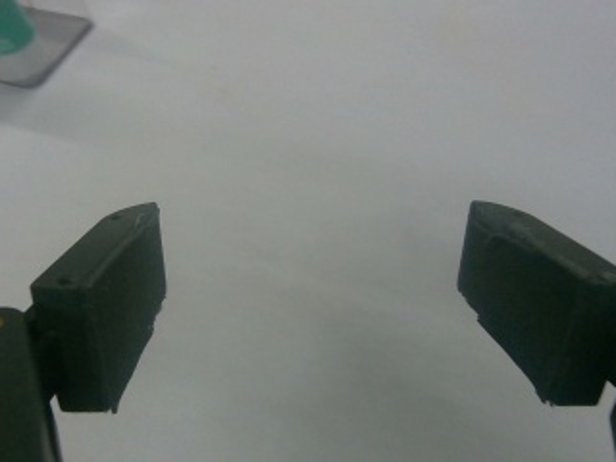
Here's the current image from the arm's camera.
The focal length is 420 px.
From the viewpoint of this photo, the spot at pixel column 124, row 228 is 3.3 inches away.
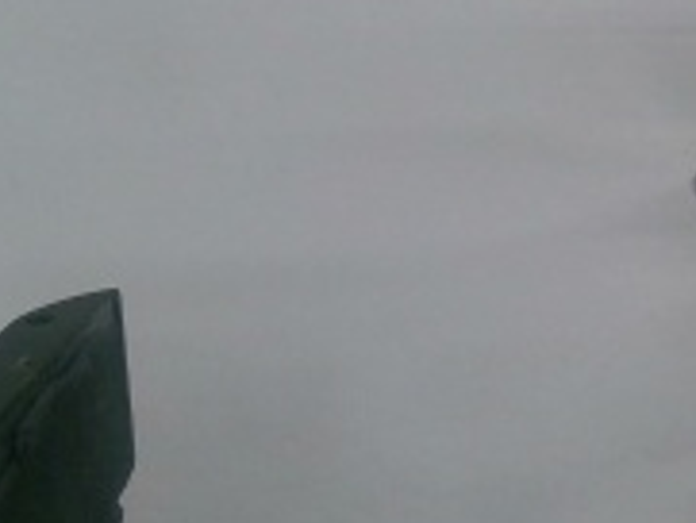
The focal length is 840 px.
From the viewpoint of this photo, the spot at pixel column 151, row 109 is 9.0 inches away.
